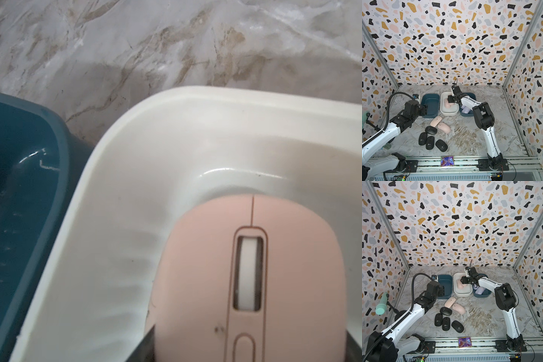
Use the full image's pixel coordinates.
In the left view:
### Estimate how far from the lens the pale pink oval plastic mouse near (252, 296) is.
The camera is separated from the pale pink oval plastic mouse near (252, 296) by 0.068 m.

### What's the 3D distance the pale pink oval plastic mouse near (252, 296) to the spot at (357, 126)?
The pale pink oval plastic mouse near (252, 296) and the spot at (357, 126) are 0.068 m apart.

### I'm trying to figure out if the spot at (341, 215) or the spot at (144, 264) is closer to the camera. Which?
The spot at (341, 215) and the spot at (144, 264) differ in depth, and the closer of them is the spot at (341, 215).

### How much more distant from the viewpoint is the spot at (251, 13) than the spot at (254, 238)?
Behind the spot at (254, 238), at a greater camera distance, sits the spot at (251, 13), by 0.120 m.

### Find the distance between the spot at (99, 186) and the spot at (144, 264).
Measured in 3D, the distance from the spot at (99, 186) to the spot at (144, 264) is 0.055 m.

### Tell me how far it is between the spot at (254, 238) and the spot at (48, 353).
The distance of the spot at (254, 238) from the spot at (48, 353) is about 0.109 m.

